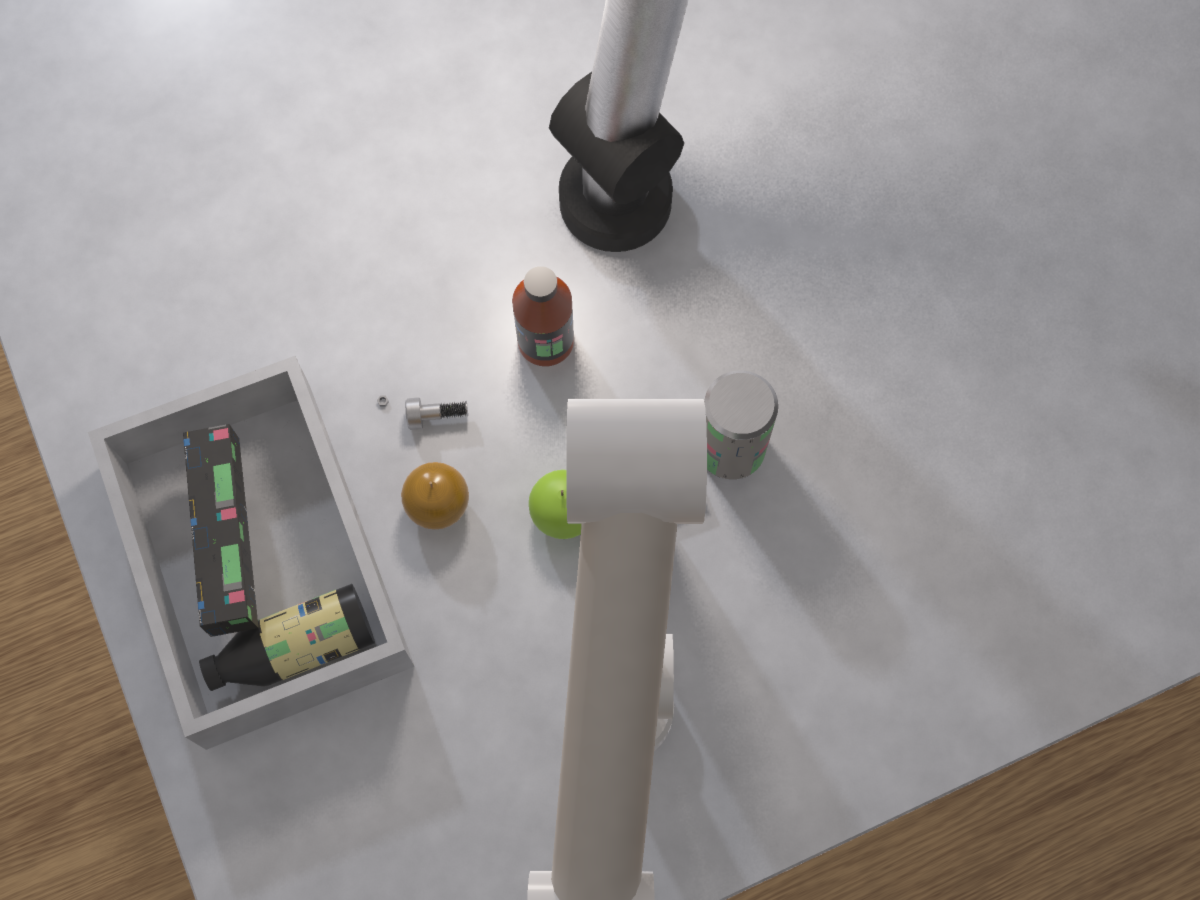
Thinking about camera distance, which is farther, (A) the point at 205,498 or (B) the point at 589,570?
(A) the point at 205,498

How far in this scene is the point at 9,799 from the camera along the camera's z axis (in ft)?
7.136

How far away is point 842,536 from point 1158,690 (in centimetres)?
31.6

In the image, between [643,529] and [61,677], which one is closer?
[643,529]

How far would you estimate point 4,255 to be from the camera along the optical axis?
1.557 meters

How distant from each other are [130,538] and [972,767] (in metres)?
0.781

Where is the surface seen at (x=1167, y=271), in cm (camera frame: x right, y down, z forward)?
(56.8, -17.9, 154.7)

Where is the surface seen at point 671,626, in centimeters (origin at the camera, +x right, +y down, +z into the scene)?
(6.6, 16.3, 142.9)

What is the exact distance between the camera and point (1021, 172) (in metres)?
1.584

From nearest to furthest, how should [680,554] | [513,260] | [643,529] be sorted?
[643,529] → [680,554] → [513,260]

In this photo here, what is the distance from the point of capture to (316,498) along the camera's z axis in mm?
1468

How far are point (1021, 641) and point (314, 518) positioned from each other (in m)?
0.669

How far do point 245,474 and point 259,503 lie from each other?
33 mm

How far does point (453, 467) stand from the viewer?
144.5cm

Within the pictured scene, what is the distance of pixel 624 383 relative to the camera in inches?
59.41

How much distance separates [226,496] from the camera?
138.3cm

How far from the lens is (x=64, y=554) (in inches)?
90.25
